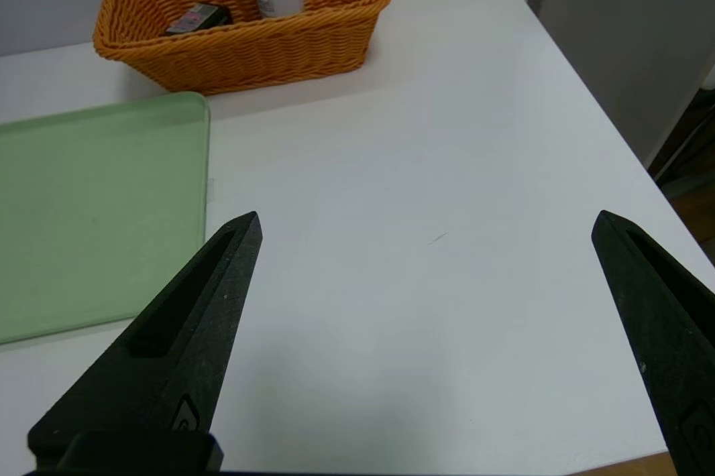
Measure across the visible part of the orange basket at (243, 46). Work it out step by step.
Physical span ≈ 26.2 cm
Edges: (94, 47), (368, 47)
Apparent span = 368 − 94 = 274 px
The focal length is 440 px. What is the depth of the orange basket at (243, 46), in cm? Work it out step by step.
Depth = focal length × physical span ÷ apparent span = 440 × 26.2 ÷ 274 = 42.1 cm
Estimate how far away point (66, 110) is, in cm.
48.9
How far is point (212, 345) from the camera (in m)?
0.087
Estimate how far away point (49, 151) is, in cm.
45.0
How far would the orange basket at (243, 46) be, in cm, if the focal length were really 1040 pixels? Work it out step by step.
Depth = focal length × physical span ÷ apparent span = 1040 × 26.2 ÷ 274 = 99.4 cm
